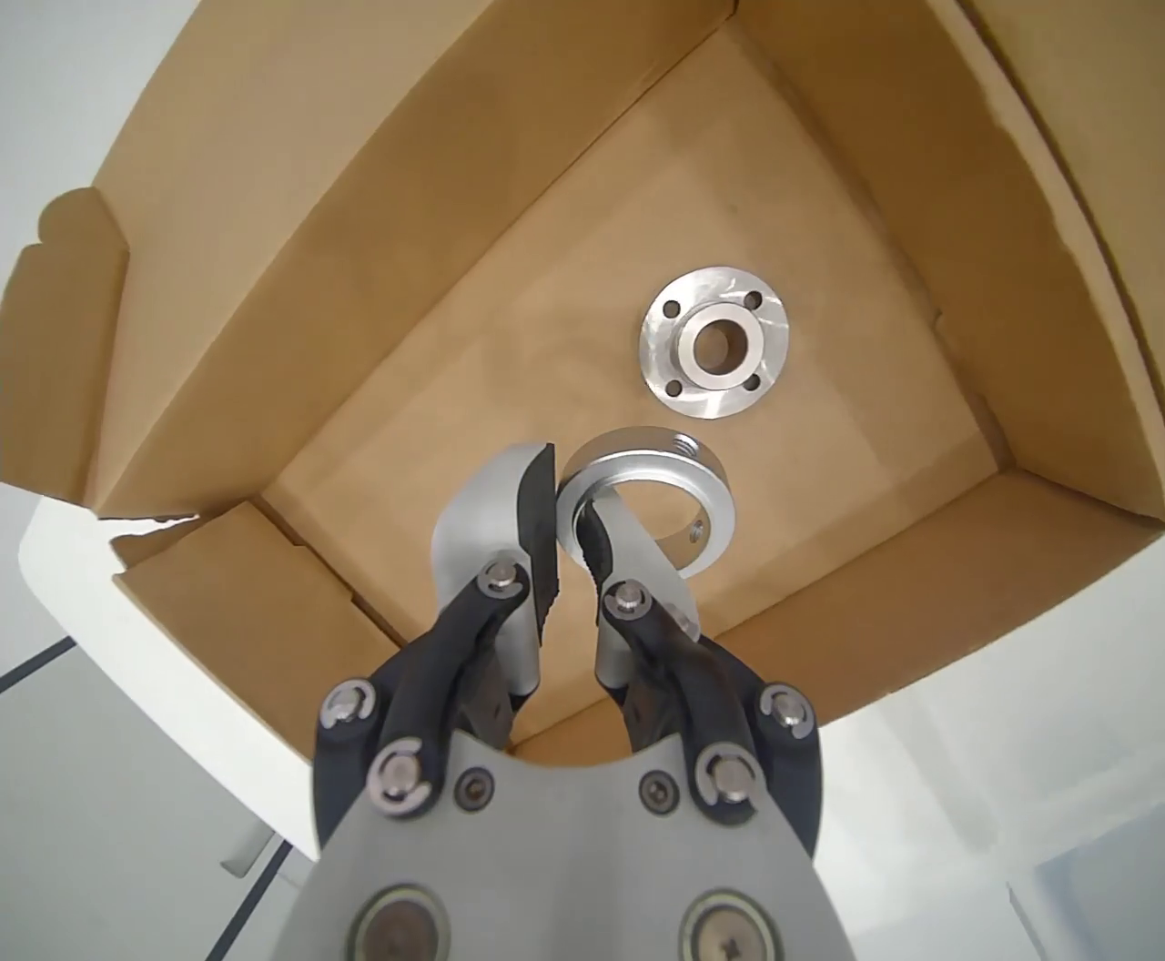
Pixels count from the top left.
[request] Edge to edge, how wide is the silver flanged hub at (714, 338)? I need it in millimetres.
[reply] about 56 mm
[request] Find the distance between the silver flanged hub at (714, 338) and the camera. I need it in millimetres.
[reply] about 169 mm
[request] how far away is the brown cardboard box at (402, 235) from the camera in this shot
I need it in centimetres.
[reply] about 14.3 cm
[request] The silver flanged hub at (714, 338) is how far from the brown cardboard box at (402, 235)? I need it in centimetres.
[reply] about 11.8 cm
